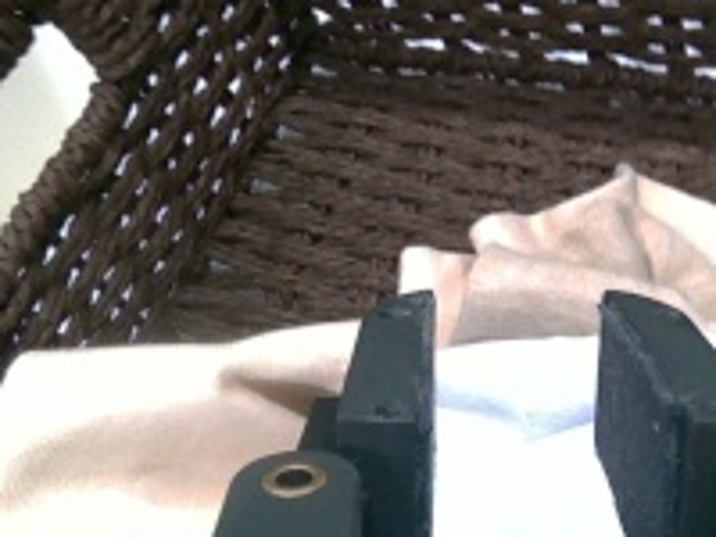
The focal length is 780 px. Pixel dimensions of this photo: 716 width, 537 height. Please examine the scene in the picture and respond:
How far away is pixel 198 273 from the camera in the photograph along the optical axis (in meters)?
0.246

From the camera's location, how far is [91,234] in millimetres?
204

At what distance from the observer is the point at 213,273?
0.247 metres

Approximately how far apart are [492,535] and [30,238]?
123mm

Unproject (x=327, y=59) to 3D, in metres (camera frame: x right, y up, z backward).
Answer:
(-0.010, 0.075, -0.287)

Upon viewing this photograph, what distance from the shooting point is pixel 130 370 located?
17.1 centimetres

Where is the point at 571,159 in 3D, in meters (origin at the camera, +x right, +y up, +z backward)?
(0.066, 0.034, -0.237)

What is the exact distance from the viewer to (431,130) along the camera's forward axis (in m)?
0.259

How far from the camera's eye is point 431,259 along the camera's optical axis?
19.9 centimetres

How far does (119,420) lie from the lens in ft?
0.548

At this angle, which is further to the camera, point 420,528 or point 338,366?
point 338,366

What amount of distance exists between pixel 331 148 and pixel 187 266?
0.062 metres

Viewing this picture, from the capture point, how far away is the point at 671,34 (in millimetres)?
228

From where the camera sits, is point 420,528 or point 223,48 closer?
point 420,528

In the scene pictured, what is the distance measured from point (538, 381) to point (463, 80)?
0.147 m

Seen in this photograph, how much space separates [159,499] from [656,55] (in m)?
0.191

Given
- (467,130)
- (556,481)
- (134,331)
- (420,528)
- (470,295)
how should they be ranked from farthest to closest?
(467,130), (134,331), (470,295), (556,481), (420,528)

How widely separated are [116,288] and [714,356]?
0.168 m

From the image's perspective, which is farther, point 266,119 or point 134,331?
point 266,119

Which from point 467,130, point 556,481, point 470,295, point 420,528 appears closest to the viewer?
point 420,528

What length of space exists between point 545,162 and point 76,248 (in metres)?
0.135

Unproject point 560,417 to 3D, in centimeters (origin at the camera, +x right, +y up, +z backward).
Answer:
(3.9, -2.9, -14.5)

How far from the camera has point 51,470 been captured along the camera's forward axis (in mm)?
163
